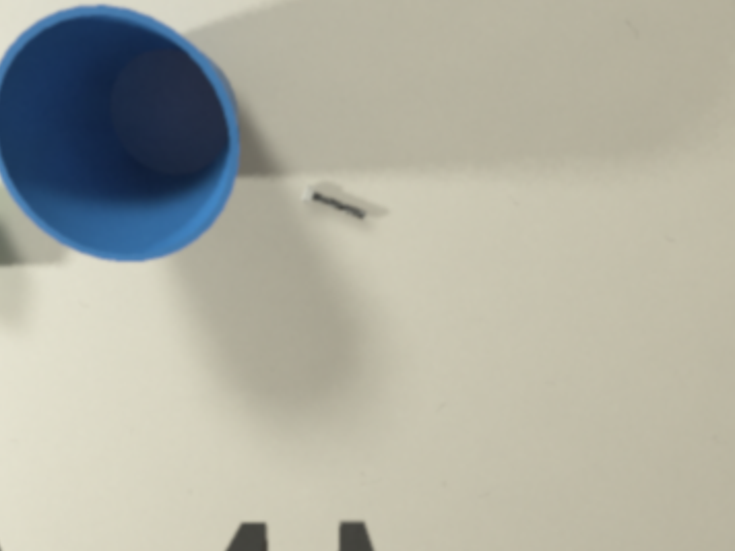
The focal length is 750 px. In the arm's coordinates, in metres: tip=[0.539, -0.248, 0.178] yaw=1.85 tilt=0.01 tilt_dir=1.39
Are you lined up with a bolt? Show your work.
Bolt: at (331, 203)
Spot straight below the gripper: (333, 207)
Gap right in the picture ≈ -0.001 m
Gap up in the picture ≈ 0.003 m
Picture right, in the arm's axes = (cos(yaw), sin(yaw)) = (cos(1.85), sin(1.85)) = (-0.276, 0.961)
Picture up, in the arm's axes = (-sin(yaw), cos(yaw)) = (-0.961, -0.276)
Move = gap right × picture right + gap up × picture up = -0.001 × (-0.276, 0.961) + 0.003 × (-0.961, -0.276) = (-0.003, -0.002) m
Target = tip + move = (0.539, -0.248) + (-0.003, -0.002) = (0.536, -0.250) m
Length of the move = √((-0.003)² + (-0.002)²) = 0.004 m
Lined up (within 0.02 m)? 0.004 < 0.02, so yes
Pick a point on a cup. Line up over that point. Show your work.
Cup: at (114, 133)
Spot straight below the gripper: (333, 207)
Gap right in the picture ≈ -0.101 m
Gap up in the picture ≈ 0.037 m
Picture right, in the arm's axes = (cos(yaw), sin(yaw)) = (cos(1.85), sin(1.85)) = (-0.276, 0.961)
Picture up, in the arm's axes = (-sin(yaw), cos(yaw)) = (-0.961, -0.276)
Move = gap right × picture right + gap up × picture up = -0.101 × (-0.276, 0.961) + 0.037 × (-0.961, -0.276) = (-0.008, -0.107) m
Target = tip + move = (0.539, -0.248) + (-0.008, -0.107) = (0.531, -0.355) m
Length of the move = √((-0.008)² + (-0.107)²) = 0.107 m
Already lined up (within 0.02 m)? 0.107 ≥ 0.02, so no
